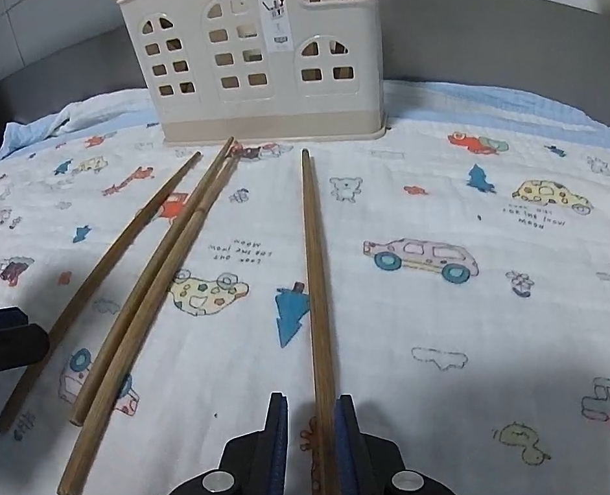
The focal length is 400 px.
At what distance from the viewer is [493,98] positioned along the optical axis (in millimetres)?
334

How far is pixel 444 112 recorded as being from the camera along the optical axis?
32.1 centimetres

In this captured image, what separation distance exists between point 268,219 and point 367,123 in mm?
121

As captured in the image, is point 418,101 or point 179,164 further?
point 418,101

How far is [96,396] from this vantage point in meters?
0.144

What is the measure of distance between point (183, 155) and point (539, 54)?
0.341 m

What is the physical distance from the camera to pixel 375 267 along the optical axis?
0.611 feet

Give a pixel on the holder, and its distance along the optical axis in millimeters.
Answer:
[256,61], 265 millimeters

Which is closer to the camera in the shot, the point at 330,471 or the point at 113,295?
the point at 330,471

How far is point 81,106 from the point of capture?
43.4 centimetres

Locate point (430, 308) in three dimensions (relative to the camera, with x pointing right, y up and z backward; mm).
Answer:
(54, -25, -163)

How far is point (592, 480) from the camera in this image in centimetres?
9.4

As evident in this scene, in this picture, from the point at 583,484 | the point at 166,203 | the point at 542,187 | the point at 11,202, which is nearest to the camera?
the point at 583,484

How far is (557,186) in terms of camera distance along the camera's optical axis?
0.223m

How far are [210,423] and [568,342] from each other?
15.0cm

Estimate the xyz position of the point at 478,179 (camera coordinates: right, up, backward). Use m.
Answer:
(0.110, 0.046, -0.236)

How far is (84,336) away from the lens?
0.176m

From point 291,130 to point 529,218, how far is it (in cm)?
18.2
